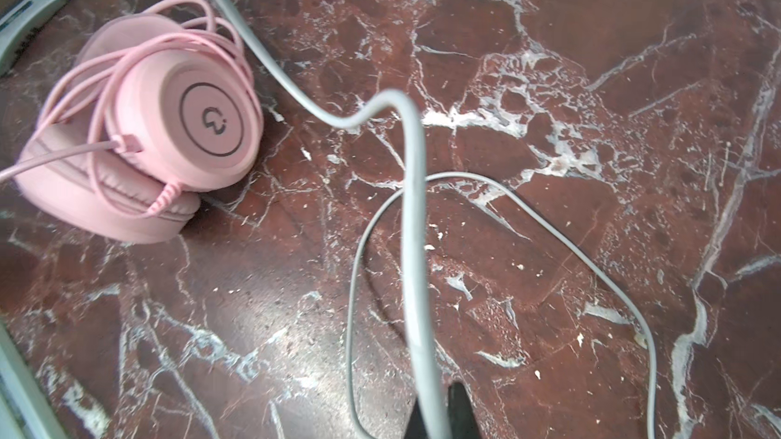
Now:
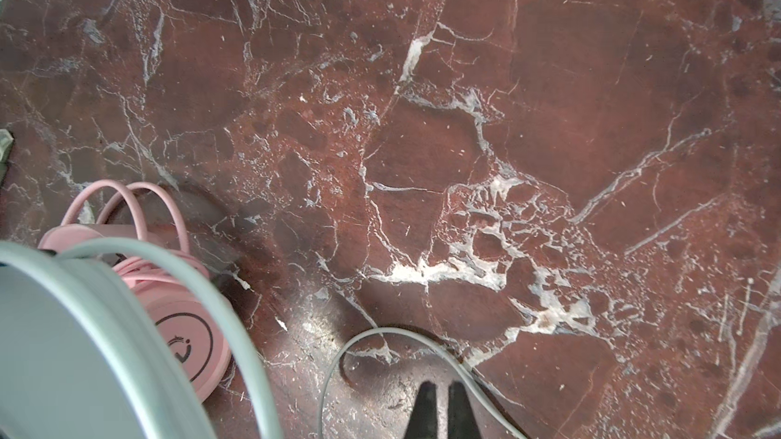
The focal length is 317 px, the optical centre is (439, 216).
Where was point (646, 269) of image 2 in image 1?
[645, 129]
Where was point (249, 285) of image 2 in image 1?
[283, 118]
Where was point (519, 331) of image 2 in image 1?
[534, 172]
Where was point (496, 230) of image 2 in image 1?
[522, 90]
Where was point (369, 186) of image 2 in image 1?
[417, 48]
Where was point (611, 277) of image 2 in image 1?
[616, 133]
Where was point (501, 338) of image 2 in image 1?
[517, 177]
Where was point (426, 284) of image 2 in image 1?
[454, 128]
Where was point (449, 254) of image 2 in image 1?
[479, 105]
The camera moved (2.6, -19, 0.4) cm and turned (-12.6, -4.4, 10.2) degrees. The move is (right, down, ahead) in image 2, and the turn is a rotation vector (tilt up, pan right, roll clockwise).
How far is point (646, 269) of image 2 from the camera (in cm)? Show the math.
Same point in image 1: (645, 129)
Lens distortion: small
Corrected for the turn = (645, 129) rotated by (12.6, 4.4, -10.2) degrees = (678, -5)
Disparity in y = -5 − 269 = -274 px
Pixels from centre = -5 − 216 = -221 px
Depth = (focal length × move down − pixels from centre × move ahead) ÷ disparity = (317 × (-19) − (-221) × 0.4) ÷ (-274) = (-6023 − (-88.4)) ÷ (-274) = -5934.6 ÷ (-274) = 21.7 cm
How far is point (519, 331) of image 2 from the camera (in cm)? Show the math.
Same point in image 1: (534, 172)
Lens distortion: small
Corrected for the turn = (534, 172) rotated by (12.6, 4.4, -10.2) degrees = (551, 75)
Disparity in y = 75 − 331 = -256 px
Pixels from centre = 75 − 216 = -141 px
Depth = (focal length × move down − pixels from centre × move ahead) ÷ disparity = (317 × (-19) − (-141) × 0.4) ÷ (-256) = (-6023 − (-56.4)) ÷ (-256) = -5966.6 ÷ (-256) = 23.3 cm
